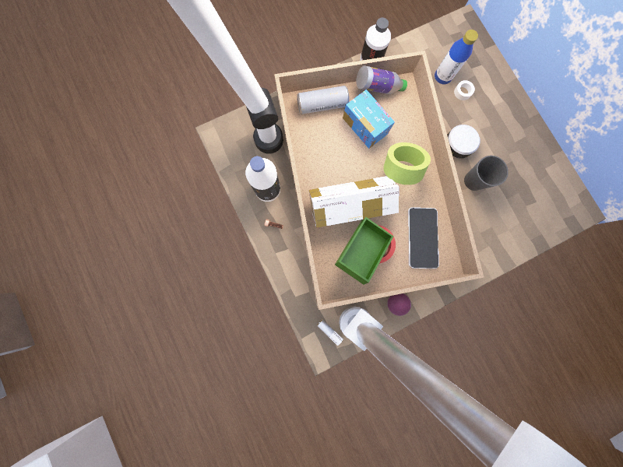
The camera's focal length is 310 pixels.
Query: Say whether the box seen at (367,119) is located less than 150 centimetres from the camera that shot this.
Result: Yes.
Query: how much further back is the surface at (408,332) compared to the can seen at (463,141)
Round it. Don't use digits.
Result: Seventy-one centimetres.
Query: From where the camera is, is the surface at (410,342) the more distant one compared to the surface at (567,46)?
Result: Yes.
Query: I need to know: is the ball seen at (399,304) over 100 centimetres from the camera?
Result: No.
